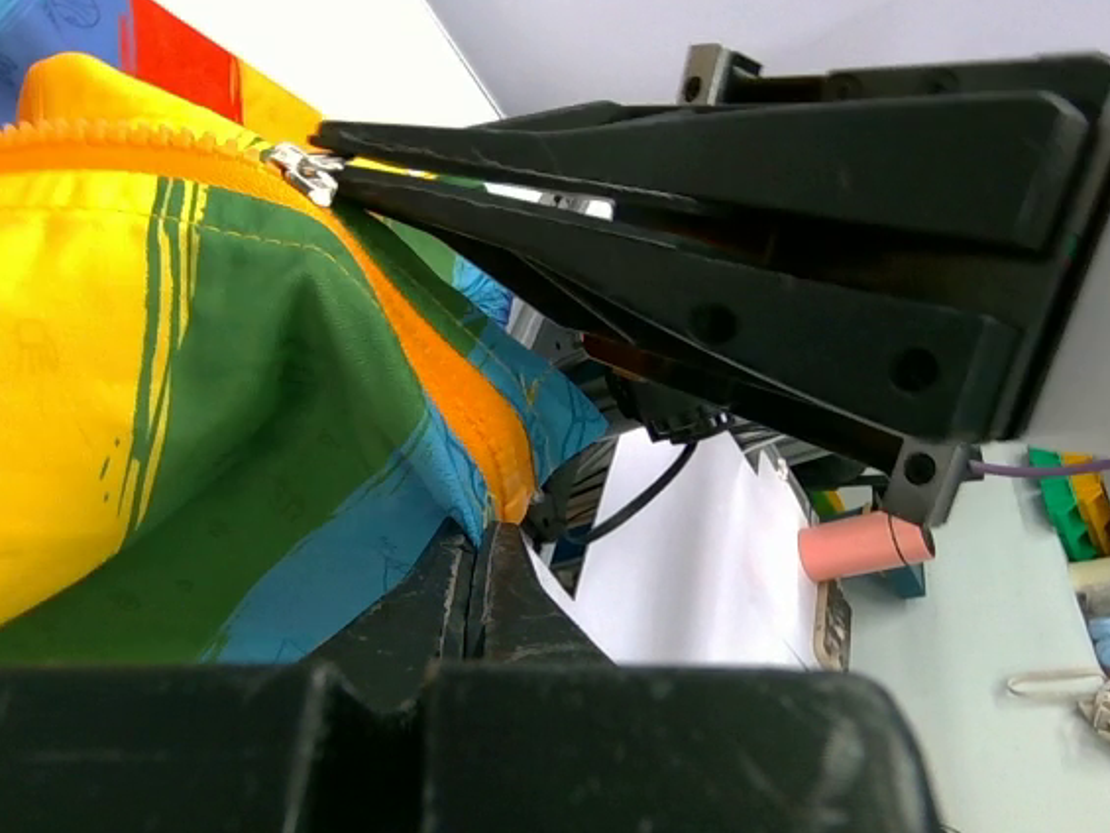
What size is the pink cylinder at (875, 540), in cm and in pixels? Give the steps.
Actual size ≈ 13.3 cm
Endpoints: (800, 556), (925, 531)
Size in pixels = √((925 - 800)² + (556 - 531)²) = 127 px
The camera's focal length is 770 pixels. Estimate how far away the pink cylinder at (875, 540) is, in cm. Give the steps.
Depth = focal length × actual size / size in pixels = 770 × 13.3 / 127 = 80.6 cm
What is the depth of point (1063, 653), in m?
2.08
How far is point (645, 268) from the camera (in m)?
0.14
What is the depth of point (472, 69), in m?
0.63
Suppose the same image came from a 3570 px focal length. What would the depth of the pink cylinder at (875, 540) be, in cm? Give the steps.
Depth = focal length × actual size / size in pixels = 3570 × 13.3 / 127 = 373.9 cm
